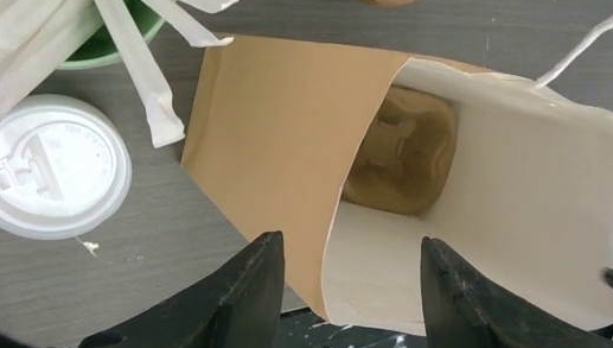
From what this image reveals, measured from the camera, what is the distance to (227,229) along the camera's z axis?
466mm

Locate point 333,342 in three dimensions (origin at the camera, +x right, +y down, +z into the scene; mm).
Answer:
(31, 181, 548)

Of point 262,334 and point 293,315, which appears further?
point 293,315

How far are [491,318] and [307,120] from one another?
17.7 cm

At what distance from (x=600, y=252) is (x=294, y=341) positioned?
0.317 metres

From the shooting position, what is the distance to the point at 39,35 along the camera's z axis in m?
0.230

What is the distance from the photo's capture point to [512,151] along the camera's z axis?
383 mm

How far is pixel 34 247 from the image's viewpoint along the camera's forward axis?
15.85 inches

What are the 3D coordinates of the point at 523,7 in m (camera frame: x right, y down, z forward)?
(0.243, -0.186, 0.550)

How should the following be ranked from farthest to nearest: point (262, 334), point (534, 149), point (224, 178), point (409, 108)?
1. point (409, 108)
2. point (534, 149)
3. point (224, 178)
4. point (262, 334)

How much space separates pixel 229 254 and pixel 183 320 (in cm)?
39.6

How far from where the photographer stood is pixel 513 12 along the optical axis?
1.793 ft

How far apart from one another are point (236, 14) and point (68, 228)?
0.205 metres

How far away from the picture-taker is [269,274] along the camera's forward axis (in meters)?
0.123

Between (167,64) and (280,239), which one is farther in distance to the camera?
(167,64)

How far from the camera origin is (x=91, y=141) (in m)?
0.361

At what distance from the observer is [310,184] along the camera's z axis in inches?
9.09

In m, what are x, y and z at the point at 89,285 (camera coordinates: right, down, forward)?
(-0.172, 0.089, 0.427)

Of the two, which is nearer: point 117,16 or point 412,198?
point 117,16

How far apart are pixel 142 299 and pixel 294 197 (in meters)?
0.263

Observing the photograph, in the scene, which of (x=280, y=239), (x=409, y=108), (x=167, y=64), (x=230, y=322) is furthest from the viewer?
(x=409, y=108)

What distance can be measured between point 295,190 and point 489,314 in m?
0.165

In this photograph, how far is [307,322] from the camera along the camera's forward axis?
0.527 metres
